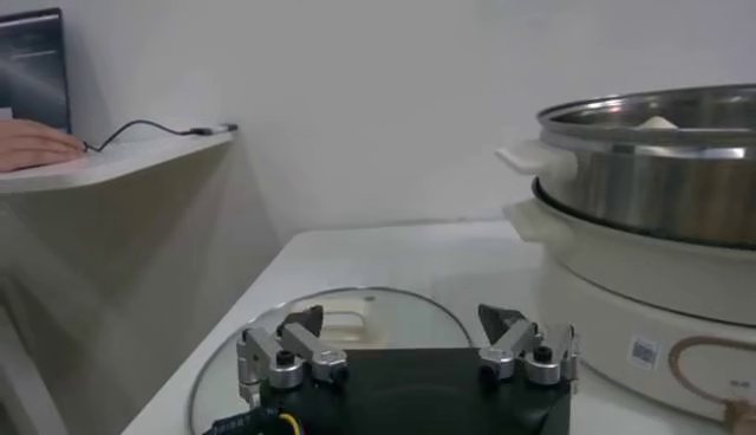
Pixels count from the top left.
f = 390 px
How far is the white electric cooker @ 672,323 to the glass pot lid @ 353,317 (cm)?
26.5
